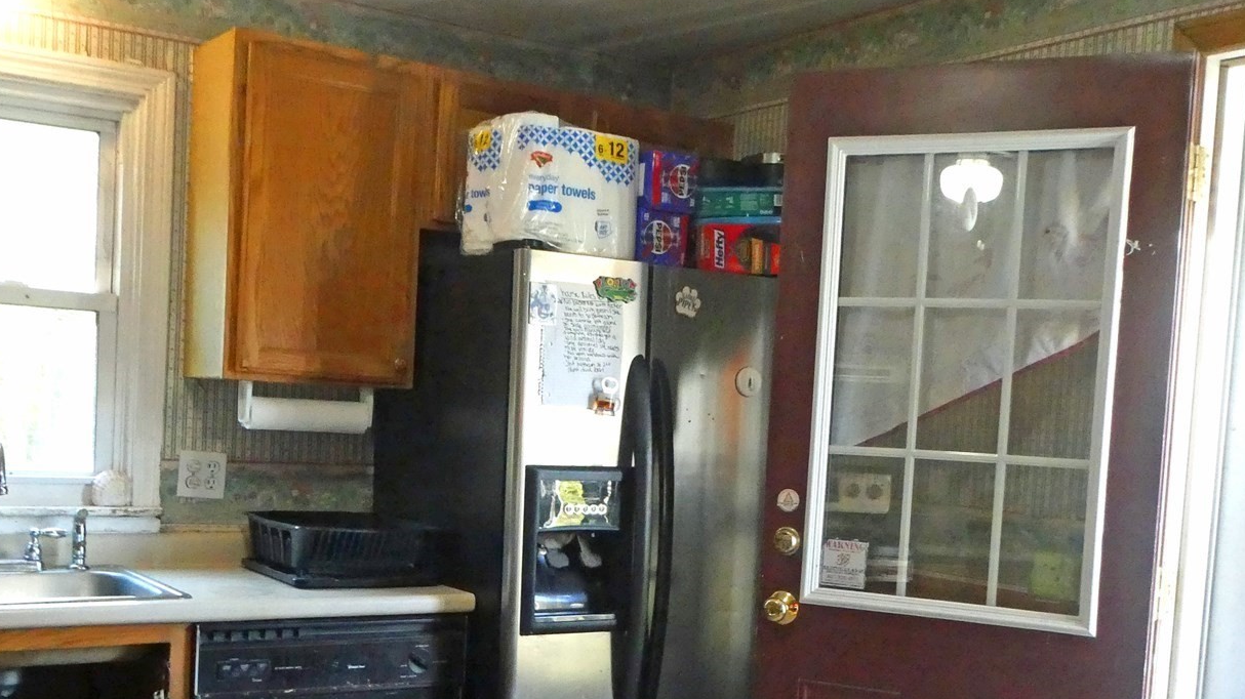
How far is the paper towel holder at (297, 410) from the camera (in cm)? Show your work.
Endpoints: (237, 404), (372, 412)
Actual span ≈ 32.7 cm
Apparent span = √((372 − 237)² + (412 − 404)²) = 135 px
Focal length ≈ 1450 px
Depth = focal length × actual span / apparent span = 1450 × 32.7 / 135 = 351.2 cm
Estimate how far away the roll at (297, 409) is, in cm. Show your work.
Endpoints: (237, 404), (373, 412)
Actual span ≈ 32.8 cm
Apparent span = √((373 − 237)² + (412 − 404)²) = 136 px
Depth = focal length × actual span / apparent span = 1450 × 32.8 / 136 = 349.7 cm
